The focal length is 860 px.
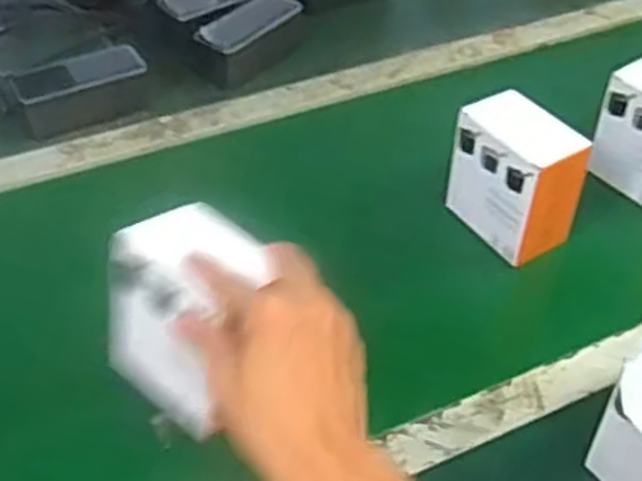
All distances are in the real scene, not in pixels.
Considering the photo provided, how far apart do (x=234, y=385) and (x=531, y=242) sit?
1.194ft

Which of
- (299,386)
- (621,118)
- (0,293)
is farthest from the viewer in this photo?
(0,293)

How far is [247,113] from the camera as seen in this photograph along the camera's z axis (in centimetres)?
89.5

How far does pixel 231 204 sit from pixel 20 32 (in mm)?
317

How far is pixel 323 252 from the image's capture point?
871 mm

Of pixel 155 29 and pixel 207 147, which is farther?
pixel 155 29

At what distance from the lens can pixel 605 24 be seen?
1.042 metres

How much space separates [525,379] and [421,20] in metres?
0.655

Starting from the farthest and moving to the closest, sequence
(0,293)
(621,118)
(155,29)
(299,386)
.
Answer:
1. (155,29)
2. (0,293)
3. (621,118)
4. (299,386)

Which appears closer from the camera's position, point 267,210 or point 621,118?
point 621,118

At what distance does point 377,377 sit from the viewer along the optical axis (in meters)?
0.848

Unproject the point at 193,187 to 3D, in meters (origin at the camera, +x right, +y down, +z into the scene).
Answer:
(-0.127, -0.052, 0.863)

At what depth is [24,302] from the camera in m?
0.876

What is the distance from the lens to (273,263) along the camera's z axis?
21.72 inches

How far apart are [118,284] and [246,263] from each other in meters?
0.085

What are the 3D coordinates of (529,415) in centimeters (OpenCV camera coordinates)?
(15.1, 12.7, 62.1)

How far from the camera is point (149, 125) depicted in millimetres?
879

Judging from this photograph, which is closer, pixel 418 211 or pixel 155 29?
pixel 418 211

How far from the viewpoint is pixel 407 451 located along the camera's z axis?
1.989 ft

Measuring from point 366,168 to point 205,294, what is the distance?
1.303ft

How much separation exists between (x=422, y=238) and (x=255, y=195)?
0.568 feet

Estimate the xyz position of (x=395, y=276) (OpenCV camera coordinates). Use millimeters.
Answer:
(75, 36, 861)

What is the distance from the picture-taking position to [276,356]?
45.3cm
